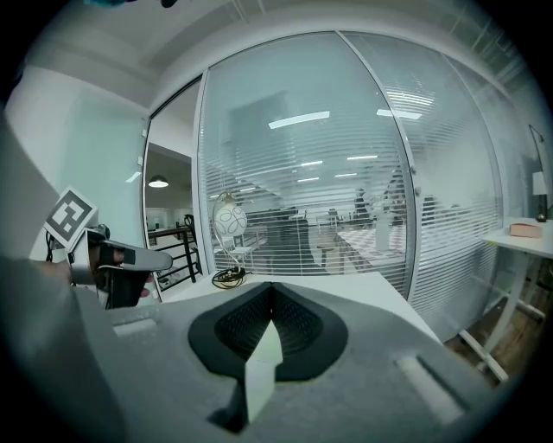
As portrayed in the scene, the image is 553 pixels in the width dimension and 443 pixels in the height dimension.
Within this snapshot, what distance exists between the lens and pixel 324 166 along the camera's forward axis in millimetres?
498

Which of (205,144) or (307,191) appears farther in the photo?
(205,144)

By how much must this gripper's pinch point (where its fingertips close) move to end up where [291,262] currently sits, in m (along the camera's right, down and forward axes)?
(0.079, 0.135, 0.456)

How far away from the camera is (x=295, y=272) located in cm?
55.9

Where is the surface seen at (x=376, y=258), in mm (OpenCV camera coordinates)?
(430, 162, 465)

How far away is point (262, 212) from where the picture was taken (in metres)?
0.586

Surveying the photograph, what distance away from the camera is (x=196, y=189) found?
0.664 metres

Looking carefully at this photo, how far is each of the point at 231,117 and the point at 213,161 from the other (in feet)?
0.897

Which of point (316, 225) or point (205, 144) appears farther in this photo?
point (205, 144)

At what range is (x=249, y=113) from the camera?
572mm

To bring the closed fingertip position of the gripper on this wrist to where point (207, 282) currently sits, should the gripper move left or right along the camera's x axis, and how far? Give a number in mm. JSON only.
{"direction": "left", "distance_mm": 293}

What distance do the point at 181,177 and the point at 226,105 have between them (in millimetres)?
2466

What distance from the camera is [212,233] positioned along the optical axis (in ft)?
2.195

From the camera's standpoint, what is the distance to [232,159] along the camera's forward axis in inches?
24.09

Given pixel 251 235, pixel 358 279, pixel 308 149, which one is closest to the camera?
pixel 358 279

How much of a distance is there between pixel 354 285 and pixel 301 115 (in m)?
0.736

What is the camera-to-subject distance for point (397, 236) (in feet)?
1.422

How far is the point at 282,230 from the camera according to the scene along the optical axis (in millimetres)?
566

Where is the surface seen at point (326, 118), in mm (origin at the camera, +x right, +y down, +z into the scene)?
(224, -447, 472)

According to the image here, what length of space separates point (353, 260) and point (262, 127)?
0.737m

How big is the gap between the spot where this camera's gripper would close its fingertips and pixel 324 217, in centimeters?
46.3

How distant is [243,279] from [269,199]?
1.214 feet

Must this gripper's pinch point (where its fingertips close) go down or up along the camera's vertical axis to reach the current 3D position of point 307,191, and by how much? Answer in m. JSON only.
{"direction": "up", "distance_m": 0.172}

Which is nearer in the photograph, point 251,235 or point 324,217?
point 324,217

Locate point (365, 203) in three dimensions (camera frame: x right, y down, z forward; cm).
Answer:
(36.5, -6.6, 46.4)

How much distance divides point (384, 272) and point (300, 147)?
670 mm

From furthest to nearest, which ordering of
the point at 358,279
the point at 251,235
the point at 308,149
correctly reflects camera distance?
the point at 251,235, the point at 308,149, the point at 358,279
